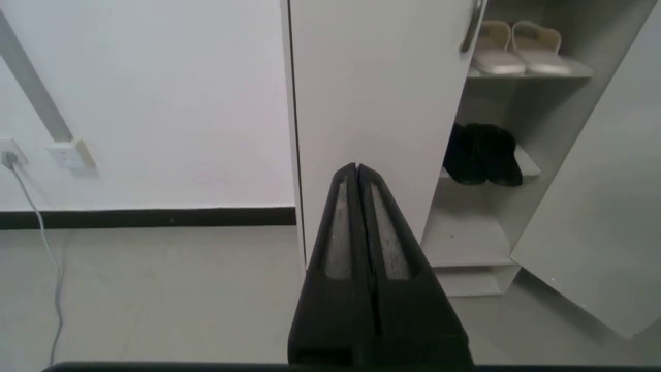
Looking through the camera, the spot at pixel (472,38) is about 19.1 in away.
Measured point to point, the spot at pixel (322,57) and the spot at pixel (499,58) are 13.3 in apart.
The scene depth at the spot at pixel (480,118) is 36.3 in.
The distance between the camera and the spot at pixel (130,25) comes out to 29.1 in.
The direct distance between the spot at pixel (399,192) and the spot at pixel (480,118) works out to 16.5 in.
Between the spot at pixel (150,110) and the spot at pixel (322,57), the one that lies farther from the camera is the spot at pixel (150,110).
Along the camera's viewing axis, the spot at pixel (499,58) is 23.8 in out.
